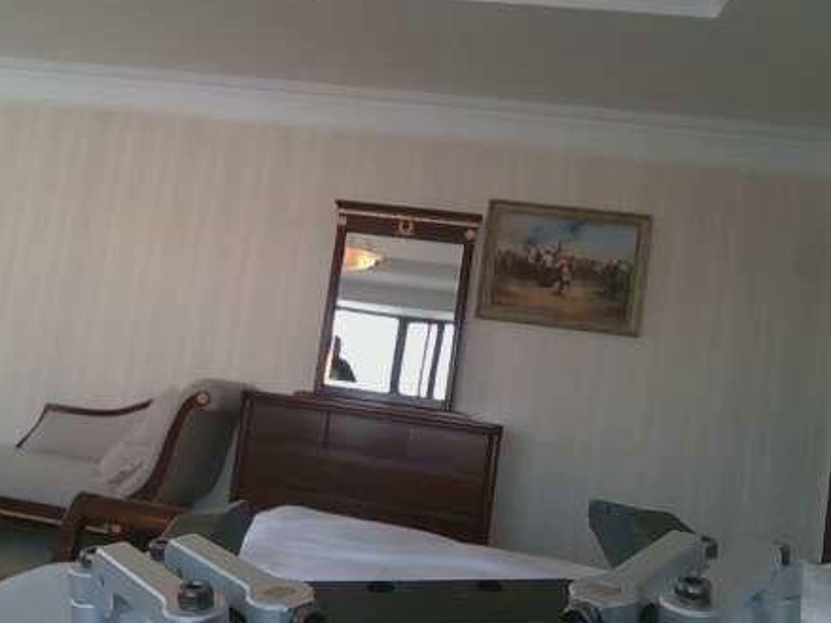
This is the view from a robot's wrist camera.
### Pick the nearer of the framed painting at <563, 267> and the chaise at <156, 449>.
the chaise

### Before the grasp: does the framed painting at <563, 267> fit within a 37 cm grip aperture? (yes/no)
no

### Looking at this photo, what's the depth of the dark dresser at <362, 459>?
around 3.274 m

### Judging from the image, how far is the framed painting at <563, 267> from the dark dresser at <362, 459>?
around 1.398 m

